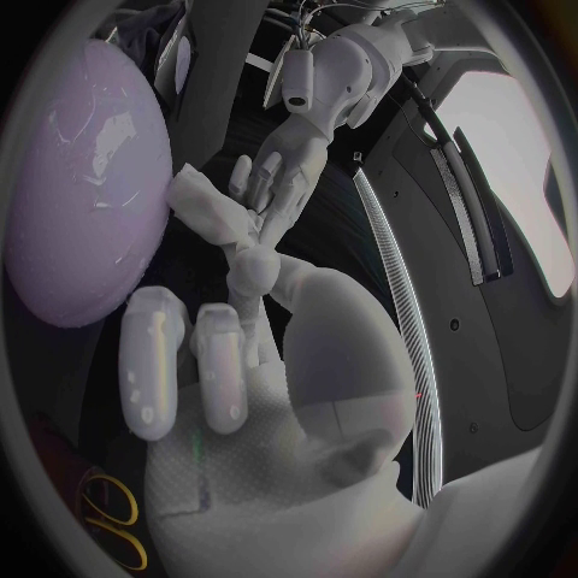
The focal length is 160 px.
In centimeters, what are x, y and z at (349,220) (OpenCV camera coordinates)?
(67.4, -56.0, 153.8)

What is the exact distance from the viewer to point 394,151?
1663mm

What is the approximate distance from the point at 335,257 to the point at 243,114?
178.7 centimetres

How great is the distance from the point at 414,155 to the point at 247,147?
76.27 inches

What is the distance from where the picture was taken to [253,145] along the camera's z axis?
1.290 meters

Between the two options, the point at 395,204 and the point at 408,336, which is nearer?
the point at 408,336

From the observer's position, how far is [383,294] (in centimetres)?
133.6

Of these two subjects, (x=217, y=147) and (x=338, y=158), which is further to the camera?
(x=338, y=158)

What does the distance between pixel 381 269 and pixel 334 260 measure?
0.764m

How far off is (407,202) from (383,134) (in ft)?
4.352

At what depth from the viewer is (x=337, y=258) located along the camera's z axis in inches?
45.50

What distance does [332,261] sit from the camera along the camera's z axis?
110.7 cm

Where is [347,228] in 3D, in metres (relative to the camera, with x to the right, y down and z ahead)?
(0.603, -0.465, 1.444)

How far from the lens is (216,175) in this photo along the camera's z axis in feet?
2.995

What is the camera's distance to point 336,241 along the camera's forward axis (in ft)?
4.070

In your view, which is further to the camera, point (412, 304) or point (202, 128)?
point (412, 304)

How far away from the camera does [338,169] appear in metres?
2.191

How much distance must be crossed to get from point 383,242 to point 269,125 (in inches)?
72.25

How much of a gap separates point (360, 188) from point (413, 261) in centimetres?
142.5

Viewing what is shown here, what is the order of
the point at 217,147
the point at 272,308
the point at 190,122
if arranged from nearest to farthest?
1. the point at 190,122
2. the point at 217,147
3. the point at 272,308

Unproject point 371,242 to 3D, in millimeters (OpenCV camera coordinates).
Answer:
(976, -414, 1639)

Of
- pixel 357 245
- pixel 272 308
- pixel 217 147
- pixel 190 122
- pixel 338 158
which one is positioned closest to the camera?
pixel 190 122

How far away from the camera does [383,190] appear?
6.001 ft
